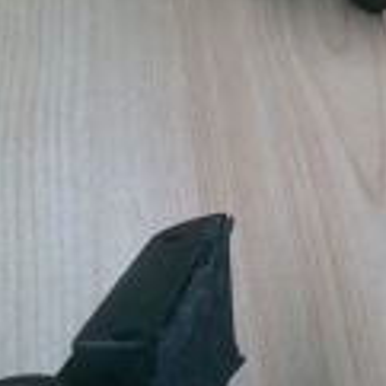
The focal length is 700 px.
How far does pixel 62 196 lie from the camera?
0.18 m

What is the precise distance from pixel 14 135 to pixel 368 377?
0.346 feet

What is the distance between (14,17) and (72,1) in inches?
0.62

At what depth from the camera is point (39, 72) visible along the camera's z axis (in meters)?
0.20

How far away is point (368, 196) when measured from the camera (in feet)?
0.55

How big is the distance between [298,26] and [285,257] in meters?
0.07

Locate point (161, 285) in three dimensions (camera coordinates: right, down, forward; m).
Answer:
(-0.003, 0.010, 0.080)

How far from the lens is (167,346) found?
0.234 feet

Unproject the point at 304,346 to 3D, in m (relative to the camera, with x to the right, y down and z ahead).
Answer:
(0.024, 0.033, 0.149)

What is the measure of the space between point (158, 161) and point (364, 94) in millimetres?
57

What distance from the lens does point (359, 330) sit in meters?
0.15

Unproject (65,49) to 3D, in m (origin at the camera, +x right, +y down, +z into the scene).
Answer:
(-0.033, -0.038, 0.201)

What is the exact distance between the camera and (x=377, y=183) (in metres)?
0.17

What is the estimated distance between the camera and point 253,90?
7.36 inches

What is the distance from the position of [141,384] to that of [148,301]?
0.01 meters

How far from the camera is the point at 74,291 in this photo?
16.3 centimetres

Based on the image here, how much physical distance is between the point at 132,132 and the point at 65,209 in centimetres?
2.6

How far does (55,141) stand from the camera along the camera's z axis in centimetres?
18.4
